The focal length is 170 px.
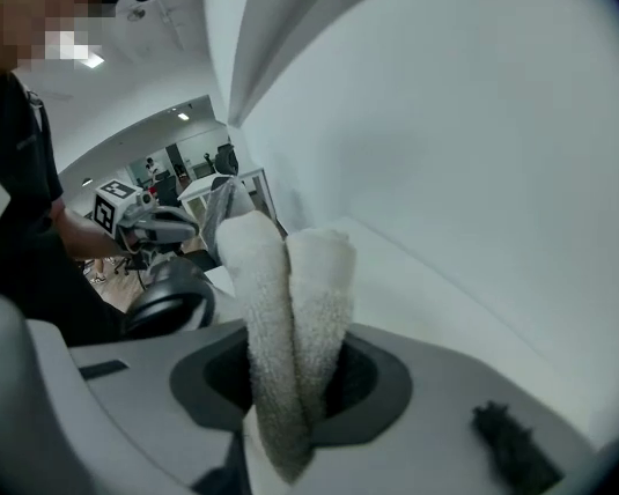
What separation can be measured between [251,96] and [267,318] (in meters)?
1.632

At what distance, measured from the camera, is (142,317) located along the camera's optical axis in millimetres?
95

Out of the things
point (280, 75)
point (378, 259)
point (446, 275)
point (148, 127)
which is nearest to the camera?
point (446, 275)

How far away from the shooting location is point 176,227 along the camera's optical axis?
0.757 feet

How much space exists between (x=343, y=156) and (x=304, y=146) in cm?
28.3

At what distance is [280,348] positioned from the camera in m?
0.075

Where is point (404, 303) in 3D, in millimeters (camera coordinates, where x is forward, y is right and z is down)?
(313, 181, 109)

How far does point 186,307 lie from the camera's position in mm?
113

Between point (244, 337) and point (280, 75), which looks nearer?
point (244, 337)

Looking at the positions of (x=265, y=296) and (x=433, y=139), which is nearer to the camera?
(x=265, y=296)

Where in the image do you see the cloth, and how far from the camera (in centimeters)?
(285, 309), 7.9 centimeters

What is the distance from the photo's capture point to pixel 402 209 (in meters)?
0.372

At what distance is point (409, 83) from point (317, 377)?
39.1cm

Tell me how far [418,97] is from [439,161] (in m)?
0.112

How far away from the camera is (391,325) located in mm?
288

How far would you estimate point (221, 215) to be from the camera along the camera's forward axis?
853 millimetres

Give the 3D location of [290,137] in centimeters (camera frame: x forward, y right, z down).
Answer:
(75.4, -8.4, -54.3)

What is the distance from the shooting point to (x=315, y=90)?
16.48 inches

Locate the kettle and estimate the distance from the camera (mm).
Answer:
(168, 305), 104 mm
